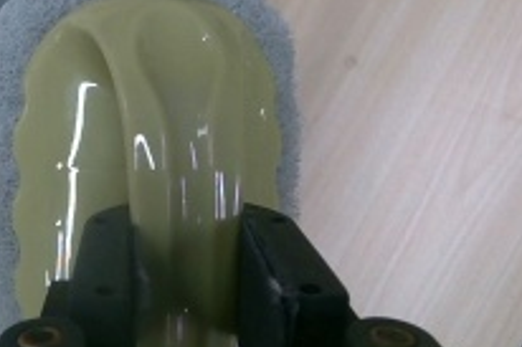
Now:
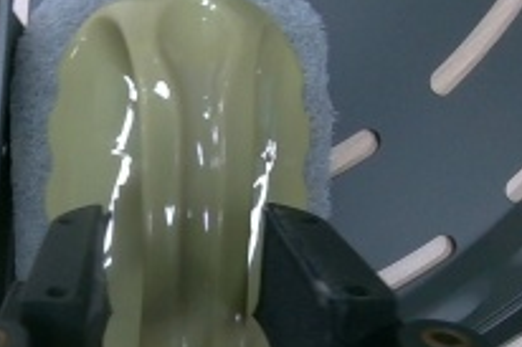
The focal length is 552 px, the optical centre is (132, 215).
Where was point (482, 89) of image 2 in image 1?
out of view
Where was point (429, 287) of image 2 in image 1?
hidden
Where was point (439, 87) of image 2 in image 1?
out of view
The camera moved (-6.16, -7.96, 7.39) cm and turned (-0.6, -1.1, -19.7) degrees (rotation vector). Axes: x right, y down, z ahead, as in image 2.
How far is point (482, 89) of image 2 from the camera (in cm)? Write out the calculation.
Same point in image 1: out of view, so can't triangulate
Depth ≈ 16.0 cm
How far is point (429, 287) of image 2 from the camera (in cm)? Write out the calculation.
Same point in image 1: hidden, so can't triangulate
Depth ≈ 16.7 cm
